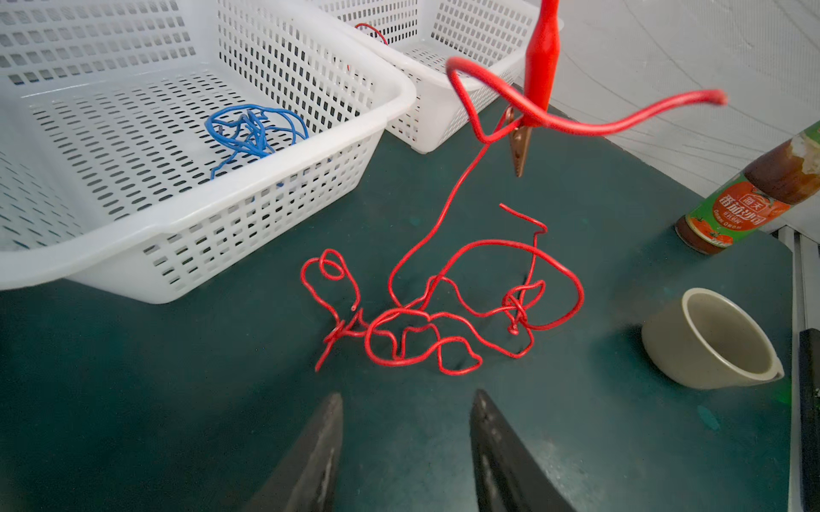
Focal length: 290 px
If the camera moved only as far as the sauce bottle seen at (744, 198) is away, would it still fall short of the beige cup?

no

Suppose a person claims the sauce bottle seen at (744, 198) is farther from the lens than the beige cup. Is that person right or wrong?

right

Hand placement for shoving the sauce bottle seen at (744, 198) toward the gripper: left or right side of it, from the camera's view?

right

